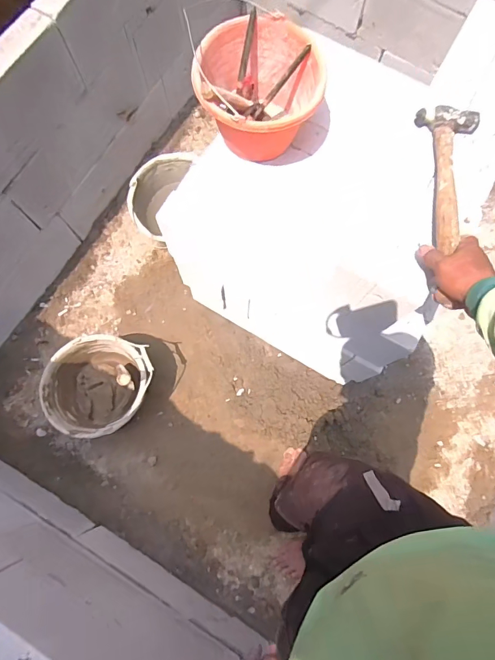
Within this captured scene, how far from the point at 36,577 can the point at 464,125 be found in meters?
1.130

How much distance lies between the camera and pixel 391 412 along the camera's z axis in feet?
4.279

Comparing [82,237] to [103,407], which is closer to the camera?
[103,407]

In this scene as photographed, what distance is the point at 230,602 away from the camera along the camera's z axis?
45.04 inches

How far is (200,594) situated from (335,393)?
71.3 cm

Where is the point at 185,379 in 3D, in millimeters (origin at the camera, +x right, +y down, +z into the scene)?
(-207, 168, 1351)

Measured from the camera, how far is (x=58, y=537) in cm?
96.9

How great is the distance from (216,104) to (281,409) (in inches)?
33.67

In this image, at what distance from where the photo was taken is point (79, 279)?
4.686 feet

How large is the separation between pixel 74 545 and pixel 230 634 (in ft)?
1.541

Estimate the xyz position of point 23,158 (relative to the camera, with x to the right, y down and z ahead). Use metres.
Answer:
(-0.583, -0.445, 1.068)

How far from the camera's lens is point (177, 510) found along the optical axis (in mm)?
1223

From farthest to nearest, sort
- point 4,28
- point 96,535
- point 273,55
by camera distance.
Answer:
point 96,535 > point 4,28 > point 273,55

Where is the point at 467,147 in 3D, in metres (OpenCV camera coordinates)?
(0.369, -0.306, 0.681)

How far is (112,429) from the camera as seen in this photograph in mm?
1117

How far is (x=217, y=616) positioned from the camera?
1.080 metres

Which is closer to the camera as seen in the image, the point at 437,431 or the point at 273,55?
the point at 273,55

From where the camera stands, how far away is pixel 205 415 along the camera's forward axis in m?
1.305

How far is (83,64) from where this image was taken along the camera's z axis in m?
1.097

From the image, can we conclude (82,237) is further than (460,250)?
Yes

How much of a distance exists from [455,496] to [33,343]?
1438mm

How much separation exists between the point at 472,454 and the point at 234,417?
0.764 metres

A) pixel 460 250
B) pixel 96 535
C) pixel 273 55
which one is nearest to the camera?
pixel 460 250
